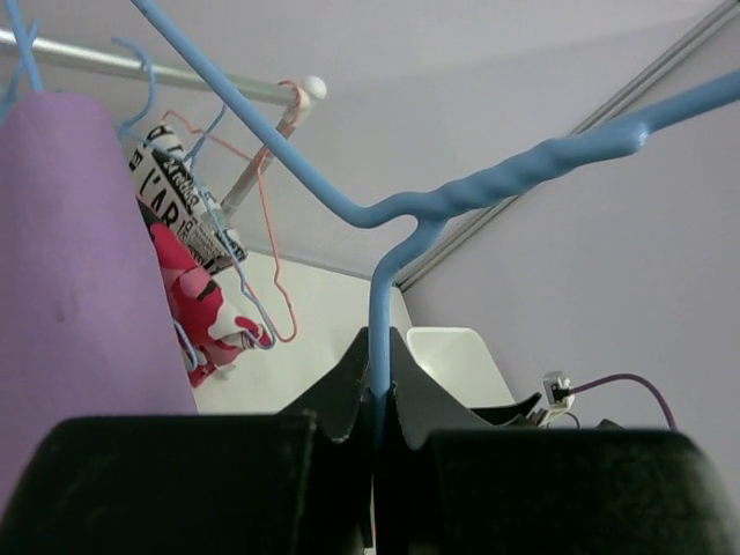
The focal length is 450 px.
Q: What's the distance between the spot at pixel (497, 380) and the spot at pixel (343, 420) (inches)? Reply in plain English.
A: Just about 39.5 in.
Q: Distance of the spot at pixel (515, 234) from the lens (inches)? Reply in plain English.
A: It's about 43.2 in away.
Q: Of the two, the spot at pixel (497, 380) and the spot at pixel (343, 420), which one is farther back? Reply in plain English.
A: The spot at pixel (497, 380) is farther.
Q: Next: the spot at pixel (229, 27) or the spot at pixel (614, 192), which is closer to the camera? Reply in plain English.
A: Going with the spot at pixel (229, 27).
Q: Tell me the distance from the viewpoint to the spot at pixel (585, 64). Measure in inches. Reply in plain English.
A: The depth is 33.7 in.
